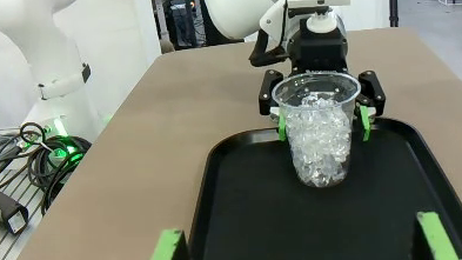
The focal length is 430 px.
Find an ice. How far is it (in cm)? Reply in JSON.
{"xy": [317, 130], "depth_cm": 40.5}
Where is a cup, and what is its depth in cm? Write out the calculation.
Position in the image: (315, 100)
Edge pixels: (316, 72), (316, 186)
Size in pixels = 186 - 72 = 114 px
Physical size ≈ 12.0 cm
Depth = focal length * physical size / size in pixels = 430 * 12.0 / 114 = 45.3 cm
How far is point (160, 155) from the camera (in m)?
0.553
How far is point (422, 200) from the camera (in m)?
0.388
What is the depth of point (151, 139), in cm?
60.0
